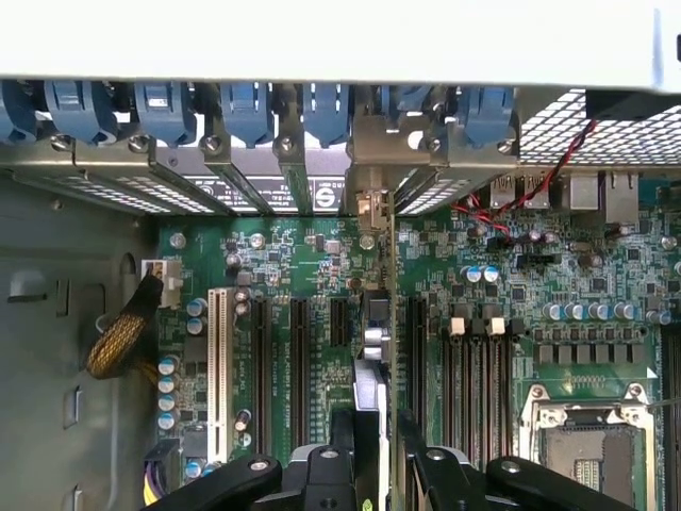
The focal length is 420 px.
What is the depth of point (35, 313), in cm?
13.9
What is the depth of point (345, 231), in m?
0.226
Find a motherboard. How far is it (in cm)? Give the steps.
Position in the image: (530, 329)
Endpoints: (160, 347), (669, 359)
Apparent size = √((669 − 160)² + (359 − 347)²) = 509 px
Real size ≈ 27.8 cm
Distance = focal length × real size ÷ apparent size = 420 × 27.8 ÷ 509 = 22.9 cm
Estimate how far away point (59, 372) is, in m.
0.151
